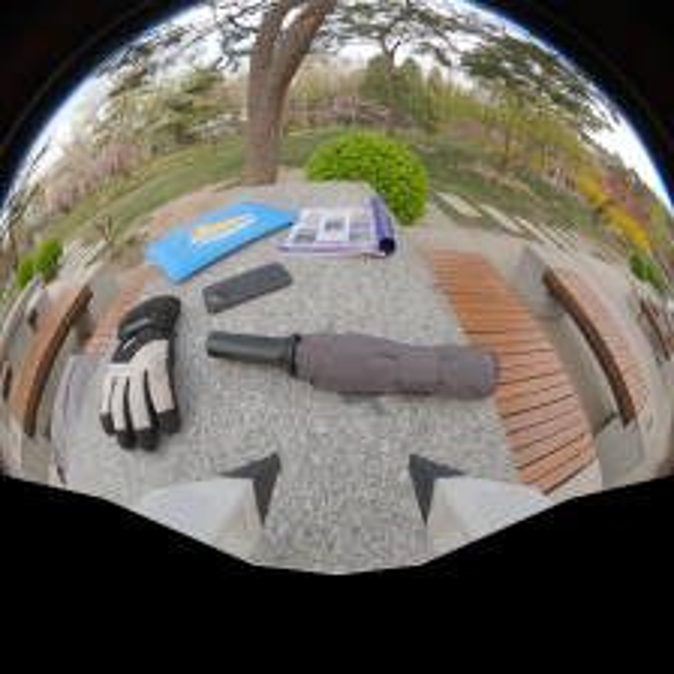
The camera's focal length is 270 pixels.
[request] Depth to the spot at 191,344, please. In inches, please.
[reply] 13.4 in.
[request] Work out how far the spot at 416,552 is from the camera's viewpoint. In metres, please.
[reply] 0.169 m.
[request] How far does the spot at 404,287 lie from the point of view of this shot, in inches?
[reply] 17.2 in.
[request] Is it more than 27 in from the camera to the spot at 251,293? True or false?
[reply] False.
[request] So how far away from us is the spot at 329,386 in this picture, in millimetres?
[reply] 281 mm.
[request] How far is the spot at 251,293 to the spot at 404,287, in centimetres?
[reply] 25.7 cm.
